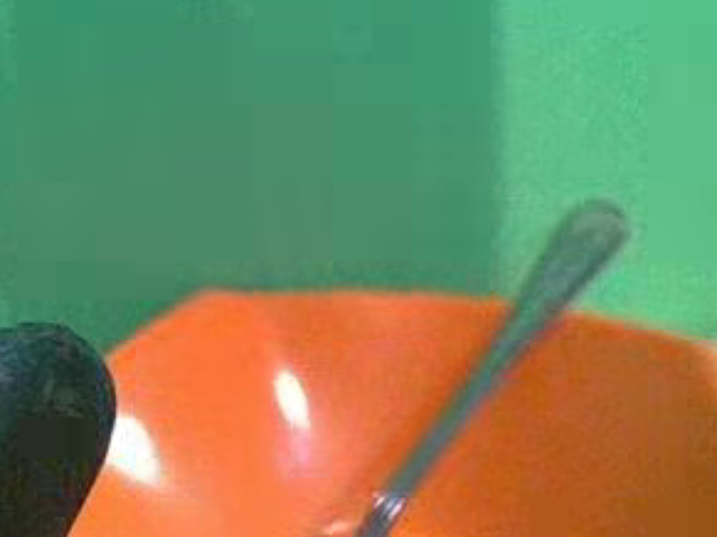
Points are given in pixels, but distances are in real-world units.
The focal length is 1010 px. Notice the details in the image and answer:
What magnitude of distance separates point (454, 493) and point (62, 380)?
0.204 meters

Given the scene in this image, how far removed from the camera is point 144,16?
11.31 inches

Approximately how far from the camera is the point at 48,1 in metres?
0.279

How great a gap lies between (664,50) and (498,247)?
0.084 metres

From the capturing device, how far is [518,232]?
35.0 cm

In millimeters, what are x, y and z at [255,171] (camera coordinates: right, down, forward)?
(-33, -30, 316)

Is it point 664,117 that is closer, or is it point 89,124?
point 89,124

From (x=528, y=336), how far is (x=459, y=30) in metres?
0.097

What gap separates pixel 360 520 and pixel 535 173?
0.434 feet

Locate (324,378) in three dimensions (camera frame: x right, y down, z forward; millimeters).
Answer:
(-11, 34, 309)

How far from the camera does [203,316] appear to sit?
0.310 m

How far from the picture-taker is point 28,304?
31.8 centimetres

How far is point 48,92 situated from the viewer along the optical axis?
29.0cm

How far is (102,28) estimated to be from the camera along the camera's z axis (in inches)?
11.25

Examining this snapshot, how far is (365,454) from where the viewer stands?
29.7cm

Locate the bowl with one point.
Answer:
[580,525]
